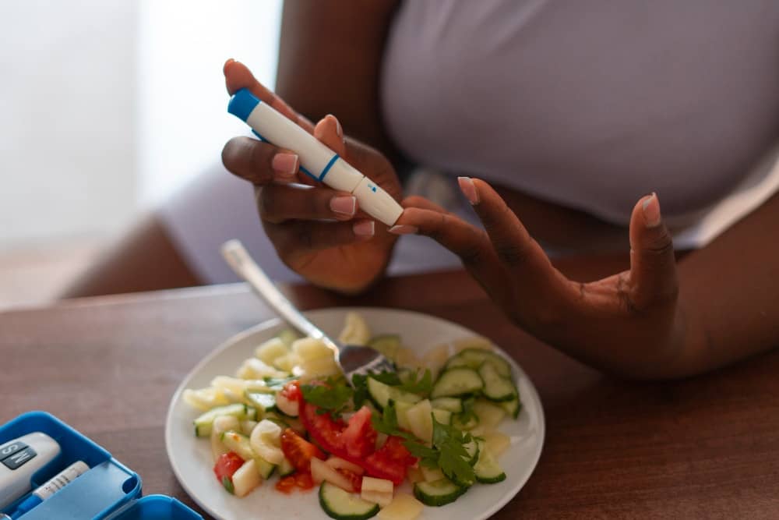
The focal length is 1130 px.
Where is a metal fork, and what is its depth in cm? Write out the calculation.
Pixel: (297, 320)
Edges: (221, 249), (394, 370)
Span in the image = √((394 − 221)² + (370 − 249)²) = 211 px
Physical span ≈ 12.5 cm
Depth = focal length × physical span / span in the image = 1130 × 12.5 / 211 = 66.9 cm
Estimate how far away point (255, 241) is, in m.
0.818
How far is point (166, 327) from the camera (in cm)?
70.0
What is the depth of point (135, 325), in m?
0.702
